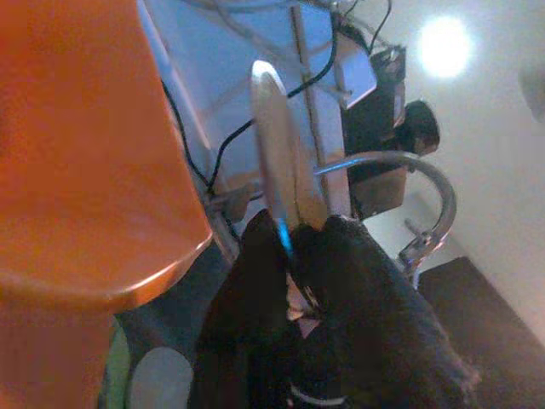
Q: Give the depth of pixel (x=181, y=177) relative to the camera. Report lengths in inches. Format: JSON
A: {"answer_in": 6.7}
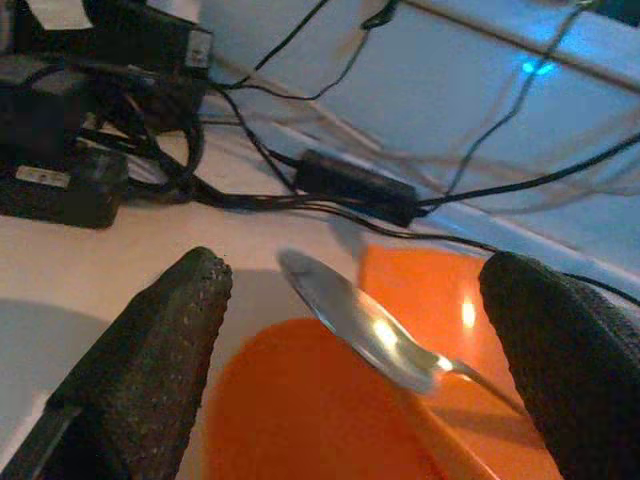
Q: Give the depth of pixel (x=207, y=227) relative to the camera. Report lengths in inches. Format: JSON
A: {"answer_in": 11.5}
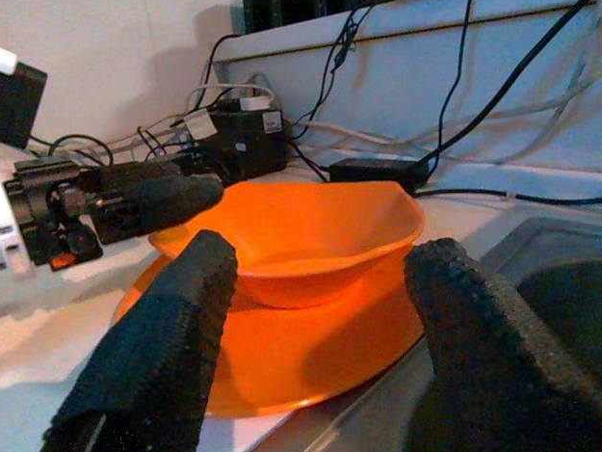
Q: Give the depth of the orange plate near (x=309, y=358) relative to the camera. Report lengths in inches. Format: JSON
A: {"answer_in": 8.8}
